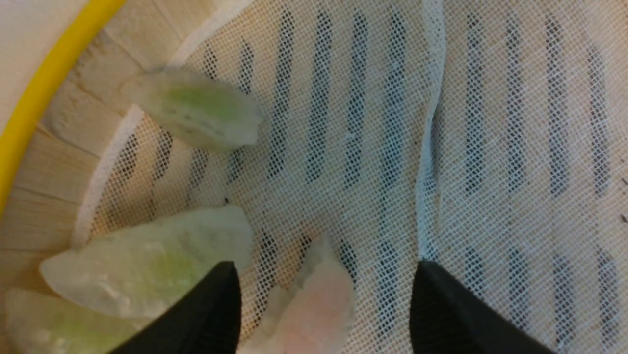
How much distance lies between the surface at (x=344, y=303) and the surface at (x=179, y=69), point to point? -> Around 9.9 centimeters.
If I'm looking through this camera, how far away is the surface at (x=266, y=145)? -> Around 15.5 centimeters.
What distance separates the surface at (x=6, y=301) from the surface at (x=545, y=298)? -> Around 16.2 centimeters.
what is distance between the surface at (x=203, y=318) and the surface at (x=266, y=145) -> Around 7.9 centimeters.
